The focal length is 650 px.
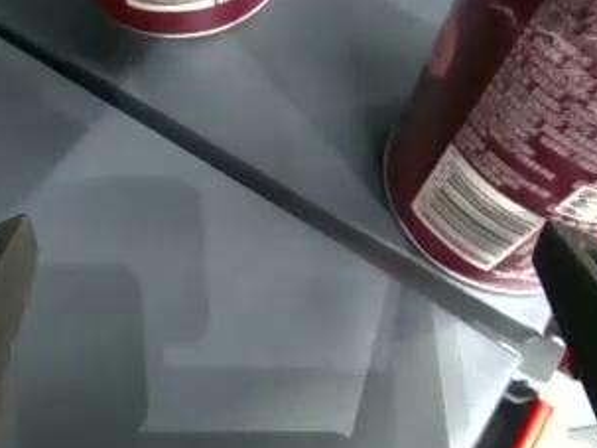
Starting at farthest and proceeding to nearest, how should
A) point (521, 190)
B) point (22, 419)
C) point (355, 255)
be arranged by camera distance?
1. point (355, 255)
2. point (22, 419)
3. point (521, 190)

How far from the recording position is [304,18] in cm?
20.9

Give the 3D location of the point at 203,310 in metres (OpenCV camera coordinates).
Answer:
(-0.025, 0.024, 0.171)

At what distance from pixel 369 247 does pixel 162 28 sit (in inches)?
3.54

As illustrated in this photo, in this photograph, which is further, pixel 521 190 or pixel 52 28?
pixel 52 28

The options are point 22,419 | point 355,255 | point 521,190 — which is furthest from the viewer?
point 355,255

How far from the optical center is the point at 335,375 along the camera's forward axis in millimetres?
168

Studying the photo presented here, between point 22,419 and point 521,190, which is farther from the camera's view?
point 22,419

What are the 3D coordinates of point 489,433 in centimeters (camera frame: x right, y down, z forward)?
(4.9, 5.4, 16.8)

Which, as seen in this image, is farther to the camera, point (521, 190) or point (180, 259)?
point (180, 259)

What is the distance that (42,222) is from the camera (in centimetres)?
17.6

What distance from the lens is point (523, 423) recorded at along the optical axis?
0.169 meters

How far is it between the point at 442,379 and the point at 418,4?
0.386 ft

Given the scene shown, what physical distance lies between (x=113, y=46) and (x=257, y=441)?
0.124 metres

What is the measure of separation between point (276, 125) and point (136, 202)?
0.047 meters

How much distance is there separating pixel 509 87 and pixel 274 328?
86 millimetres

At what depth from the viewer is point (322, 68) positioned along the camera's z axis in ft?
0.663

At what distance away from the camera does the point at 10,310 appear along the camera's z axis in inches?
4.27

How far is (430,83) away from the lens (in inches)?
5.69

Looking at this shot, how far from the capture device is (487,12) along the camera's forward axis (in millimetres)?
114

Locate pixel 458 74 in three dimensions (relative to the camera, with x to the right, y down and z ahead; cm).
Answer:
(3.0, -2.8, 12.9)

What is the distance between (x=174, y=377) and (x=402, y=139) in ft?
0.275

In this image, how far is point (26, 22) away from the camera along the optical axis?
0.652 feet
